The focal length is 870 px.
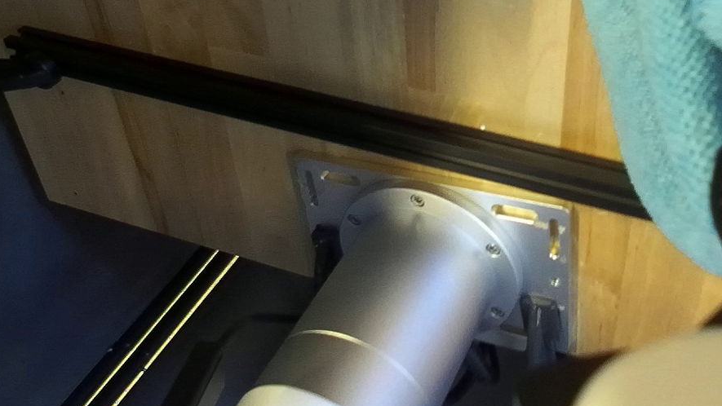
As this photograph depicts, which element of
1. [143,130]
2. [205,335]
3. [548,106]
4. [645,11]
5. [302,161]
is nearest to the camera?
[645,11]

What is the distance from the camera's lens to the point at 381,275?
1.574 ft

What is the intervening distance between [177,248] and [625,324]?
56.7cm

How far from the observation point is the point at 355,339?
0.45 m

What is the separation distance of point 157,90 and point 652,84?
17.67 inches

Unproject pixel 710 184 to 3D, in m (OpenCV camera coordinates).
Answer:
(0.064, -0.003, 0.152)

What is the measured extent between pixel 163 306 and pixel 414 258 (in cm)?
52.3

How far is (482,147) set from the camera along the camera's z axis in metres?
0.48

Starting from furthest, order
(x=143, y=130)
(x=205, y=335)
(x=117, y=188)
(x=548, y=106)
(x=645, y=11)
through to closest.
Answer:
(x=205, y=335) > (x=117, y=188) > (x=143, y=130) > (x=548, y=106) > (x=645, y=11)

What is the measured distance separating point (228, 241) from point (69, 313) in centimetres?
25.4

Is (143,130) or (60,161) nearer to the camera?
(143,130)

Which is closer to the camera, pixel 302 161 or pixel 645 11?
pixel 645 11

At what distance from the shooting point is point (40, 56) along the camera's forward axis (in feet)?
1.92

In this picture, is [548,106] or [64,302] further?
[64,302]

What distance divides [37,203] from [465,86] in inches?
17.71

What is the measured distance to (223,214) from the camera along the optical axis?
647 millimetres

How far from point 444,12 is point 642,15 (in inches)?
11.85

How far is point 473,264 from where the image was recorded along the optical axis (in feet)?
1.67

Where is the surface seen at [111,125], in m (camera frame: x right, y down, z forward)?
(-0.177, -0.057, 0.638)

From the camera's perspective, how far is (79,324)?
856 mm

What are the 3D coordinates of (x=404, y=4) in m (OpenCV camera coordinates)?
(0.023, -0.106, 0.454)

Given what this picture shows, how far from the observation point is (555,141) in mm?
467

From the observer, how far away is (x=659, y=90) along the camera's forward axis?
0.15m
